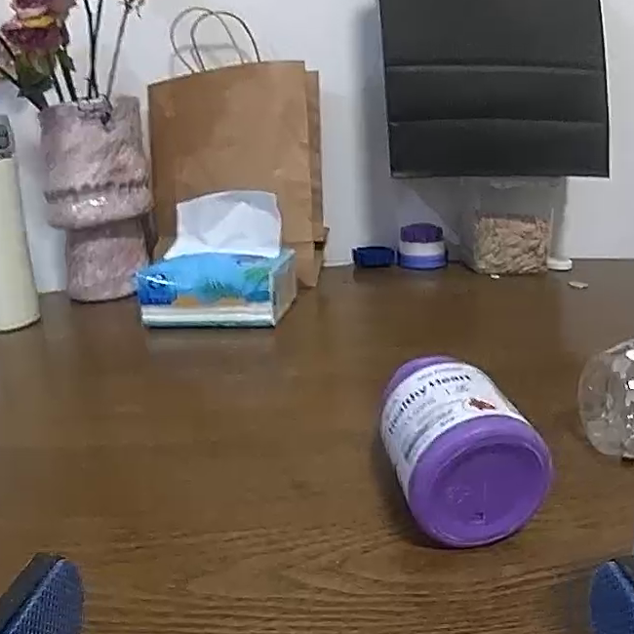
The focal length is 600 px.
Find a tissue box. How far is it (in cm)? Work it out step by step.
Pixel: (211, 289)
Edge pixels: (214, 253), (219, 326)
Span in the image = √((219 − 214)² + (326 − 253)²) = 73 px
Physical span ≈ 6.9 cm
Distance from the camera = focal length × physical span ÷ span in the image = 600 × 6.9 ÷ 73 = 56.7 cm
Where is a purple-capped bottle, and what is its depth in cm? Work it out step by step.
Pixel: (471, 464)
Edge pixels: (397, 473), (528, 421)
Span in the image = √((528 − 397)² + (473 − 421)²) = 141 px
Physical span ≈ 5.9 cm
Distance from the camera = focal length × physical span ÷ span in the image = 600 × 5.9 ÷ 141 = 25.1 cm
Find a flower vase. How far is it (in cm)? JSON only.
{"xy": [92, 143], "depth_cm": 59.5}
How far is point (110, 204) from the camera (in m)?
0.633
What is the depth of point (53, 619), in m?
0.093
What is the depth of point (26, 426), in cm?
38.7
